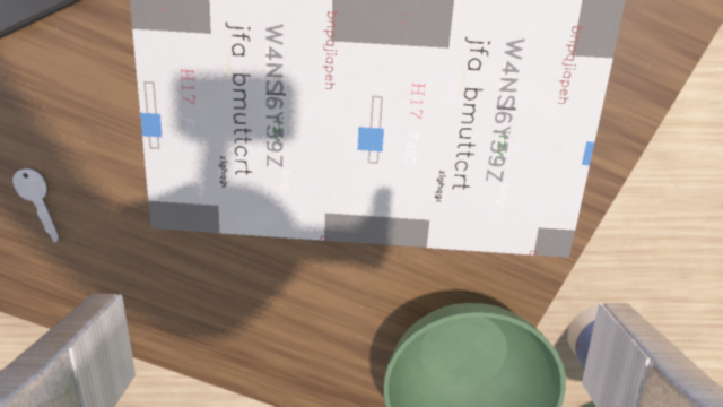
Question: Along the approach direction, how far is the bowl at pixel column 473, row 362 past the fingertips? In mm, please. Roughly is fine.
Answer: approximately 209 mm

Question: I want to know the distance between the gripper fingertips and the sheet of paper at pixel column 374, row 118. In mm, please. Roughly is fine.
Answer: approximately 218 mm

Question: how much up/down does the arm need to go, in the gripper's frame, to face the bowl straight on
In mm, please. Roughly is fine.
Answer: down: 169 mm

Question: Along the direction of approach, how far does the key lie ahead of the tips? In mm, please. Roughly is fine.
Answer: approximately 222 mm

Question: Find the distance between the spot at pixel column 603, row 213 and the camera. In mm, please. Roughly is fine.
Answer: approximately 324 mm

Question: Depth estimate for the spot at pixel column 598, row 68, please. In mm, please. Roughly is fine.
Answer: approximately 294 mm

